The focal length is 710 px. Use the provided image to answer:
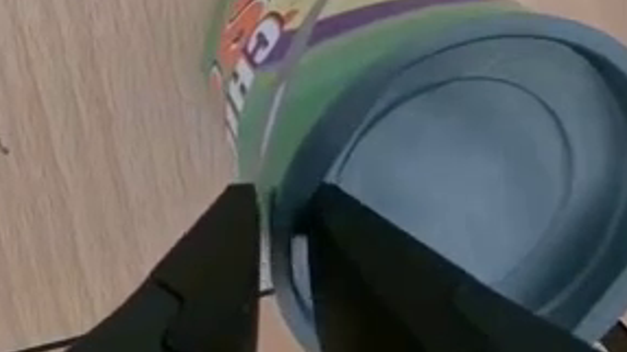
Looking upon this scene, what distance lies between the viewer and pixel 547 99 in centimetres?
11.5

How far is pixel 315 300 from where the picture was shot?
101 mm

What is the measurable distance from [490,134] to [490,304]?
0.161 ft

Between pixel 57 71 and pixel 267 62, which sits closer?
pixel 267 62

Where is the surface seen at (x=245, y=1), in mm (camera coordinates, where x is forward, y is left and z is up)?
(149, 15, 37)

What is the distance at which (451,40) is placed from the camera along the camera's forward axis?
0.096 metres

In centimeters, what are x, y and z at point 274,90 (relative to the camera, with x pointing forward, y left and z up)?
(11.2, 0.6, 1.4)

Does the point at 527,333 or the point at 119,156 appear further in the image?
the point at 119,156

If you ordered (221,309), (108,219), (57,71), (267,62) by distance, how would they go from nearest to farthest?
(221,309)
(267,62)
(57,71)
(108,219)

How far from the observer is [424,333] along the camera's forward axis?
0.067 meters

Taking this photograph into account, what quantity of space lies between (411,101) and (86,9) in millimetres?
89

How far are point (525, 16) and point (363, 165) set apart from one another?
32mm

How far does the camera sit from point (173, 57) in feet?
0.559

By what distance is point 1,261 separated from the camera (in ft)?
0.599

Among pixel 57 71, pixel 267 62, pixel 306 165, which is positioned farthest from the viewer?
pixel 57 71

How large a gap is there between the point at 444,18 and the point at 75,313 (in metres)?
0.141

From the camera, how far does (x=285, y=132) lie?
0.102 metres

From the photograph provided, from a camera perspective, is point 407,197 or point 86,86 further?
point 86,86

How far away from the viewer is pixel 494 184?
12.0 centimetres

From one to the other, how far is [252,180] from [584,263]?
0.187 ft

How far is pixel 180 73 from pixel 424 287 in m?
0.114

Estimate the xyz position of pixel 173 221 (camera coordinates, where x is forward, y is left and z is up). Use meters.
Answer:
(0.190, 0.038, -0.012)

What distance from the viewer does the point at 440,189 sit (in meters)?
0.117
